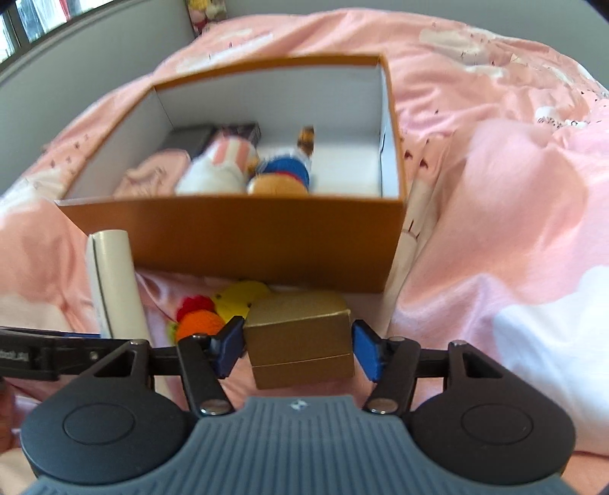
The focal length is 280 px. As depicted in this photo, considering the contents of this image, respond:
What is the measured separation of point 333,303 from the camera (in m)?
0.145

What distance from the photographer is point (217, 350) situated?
0.323ft

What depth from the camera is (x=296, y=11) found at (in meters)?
1.424

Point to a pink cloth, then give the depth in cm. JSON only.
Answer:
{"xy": [156, 175], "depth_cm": 25.6}

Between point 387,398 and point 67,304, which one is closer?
point 387,398

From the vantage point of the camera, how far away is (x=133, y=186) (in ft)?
0.865

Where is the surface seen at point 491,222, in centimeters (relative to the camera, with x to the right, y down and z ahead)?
(12.9, -2.3, 15.9)

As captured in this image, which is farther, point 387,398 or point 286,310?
point 286,310

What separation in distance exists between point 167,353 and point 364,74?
0.310 meters

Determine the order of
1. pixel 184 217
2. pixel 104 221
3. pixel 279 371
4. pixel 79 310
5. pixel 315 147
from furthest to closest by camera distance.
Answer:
pixel 315 147
pixel 79 310
pixel 104 221
pixel 184 217
pixel 279 371

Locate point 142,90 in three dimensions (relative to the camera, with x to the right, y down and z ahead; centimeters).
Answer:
(-32.3, -34.3, 44.9)

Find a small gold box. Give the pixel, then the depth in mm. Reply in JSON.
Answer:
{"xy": [298, 342], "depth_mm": 131}

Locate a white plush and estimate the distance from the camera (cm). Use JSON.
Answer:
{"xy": [219, 167], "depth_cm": 23.1}

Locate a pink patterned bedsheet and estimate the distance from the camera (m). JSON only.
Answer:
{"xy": [494, 171], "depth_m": 0.160}

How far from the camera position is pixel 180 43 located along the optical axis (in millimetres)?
1465

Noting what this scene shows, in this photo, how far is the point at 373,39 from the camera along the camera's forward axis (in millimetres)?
397

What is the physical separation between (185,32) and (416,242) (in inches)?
87.05

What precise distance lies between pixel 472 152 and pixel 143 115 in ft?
1.197

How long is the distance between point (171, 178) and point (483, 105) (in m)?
0.454

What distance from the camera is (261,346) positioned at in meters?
0.131

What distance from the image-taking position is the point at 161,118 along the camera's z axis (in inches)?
12.97

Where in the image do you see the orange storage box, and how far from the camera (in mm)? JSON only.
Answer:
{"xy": [235, 236], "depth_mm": 189}
